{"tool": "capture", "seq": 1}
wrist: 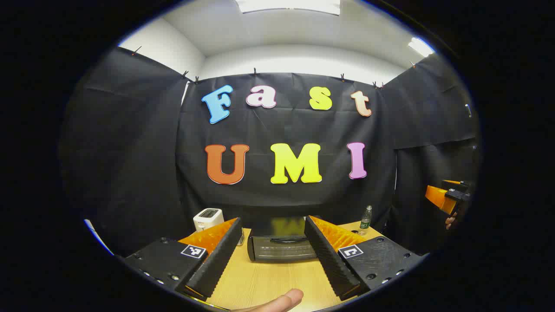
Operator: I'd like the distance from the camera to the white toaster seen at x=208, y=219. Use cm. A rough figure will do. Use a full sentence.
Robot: In this image, the depth of the white toaster seen at x=208, y=219 is roughly 57 centimeters.
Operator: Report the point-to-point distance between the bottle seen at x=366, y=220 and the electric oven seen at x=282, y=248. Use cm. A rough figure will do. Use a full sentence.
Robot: The electric oven seen at x=282, y=248 lies at a distance from the bottle seen at x=366, y=220 of about 47 centimeters.
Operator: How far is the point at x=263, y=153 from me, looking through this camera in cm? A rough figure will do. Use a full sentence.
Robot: The distance from the camera to the point at x=263, y=153 comes out to 85 centimeters.
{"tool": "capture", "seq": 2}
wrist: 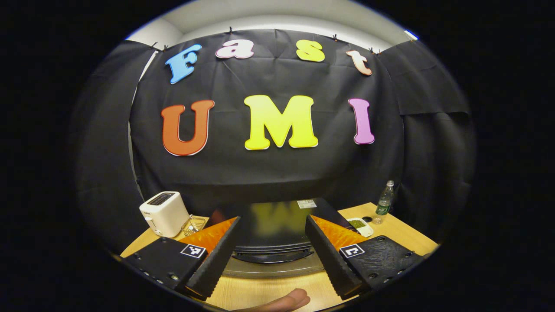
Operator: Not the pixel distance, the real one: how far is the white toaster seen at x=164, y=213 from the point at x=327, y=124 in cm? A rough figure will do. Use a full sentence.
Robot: As the crow flies, the white toaster seen at x=164, y=213 to the point at x=327, y=124 is 78 centimeters.
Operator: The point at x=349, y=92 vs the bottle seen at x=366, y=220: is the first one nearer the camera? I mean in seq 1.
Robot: No
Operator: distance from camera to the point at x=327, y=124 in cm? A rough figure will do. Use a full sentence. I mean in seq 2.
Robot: The z-distance from the camera to the point at x=327, y=124 is 59 centimeters.
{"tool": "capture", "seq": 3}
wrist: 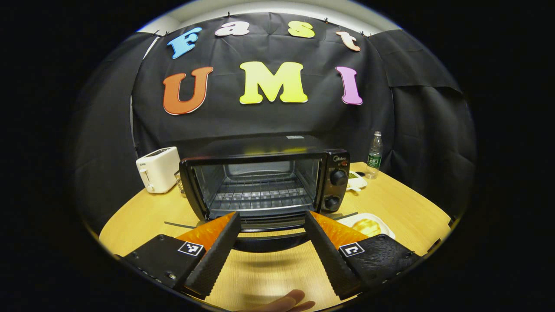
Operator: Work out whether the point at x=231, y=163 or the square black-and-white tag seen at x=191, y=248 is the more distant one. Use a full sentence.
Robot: In this photo, of the point at x=231, y=163 and the square black-and-white tag seen at x=191, y=248, the more distant one is the point at x=231, y=163.
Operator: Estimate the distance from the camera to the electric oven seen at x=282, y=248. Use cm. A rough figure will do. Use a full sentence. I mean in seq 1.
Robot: The camera is separated from the electric oven seen at x=282, y=248 by 40 centimeters.
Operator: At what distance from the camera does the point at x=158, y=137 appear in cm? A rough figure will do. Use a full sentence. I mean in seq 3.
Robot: In camera coordinates, the point at x=158, y=137 has a depth of 53 centimeters.
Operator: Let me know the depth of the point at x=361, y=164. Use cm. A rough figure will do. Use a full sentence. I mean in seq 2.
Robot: From where the picture was taken, the point at x=361, y=164 is about 62 centimeters away.
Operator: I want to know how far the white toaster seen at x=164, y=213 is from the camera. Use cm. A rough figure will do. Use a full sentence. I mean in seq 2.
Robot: Judging by eye, the white toaster seen at x=164, y=213 is 32 centimeters from the camera.
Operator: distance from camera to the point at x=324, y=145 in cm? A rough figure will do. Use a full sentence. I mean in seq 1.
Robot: The point at x=324, y=145 appears at a camera distance of 87 centimeters.
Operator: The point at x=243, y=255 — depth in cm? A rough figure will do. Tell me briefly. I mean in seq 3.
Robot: The depth at the point at x=243, y=255 is 20 centimeters.
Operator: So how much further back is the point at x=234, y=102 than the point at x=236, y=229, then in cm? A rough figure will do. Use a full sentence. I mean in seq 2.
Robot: The depth of the point at x=234, y=102 exceeds that of the point at x=236, y=229 by 43 centimeters.
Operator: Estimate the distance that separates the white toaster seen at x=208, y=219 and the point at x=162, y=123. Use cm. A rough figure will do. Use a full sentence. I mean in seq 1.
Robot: Measured in 3D, the distance from the white toaster seen at x=208, y=219 to the point at x=162, y=123 is 74 centimeters.
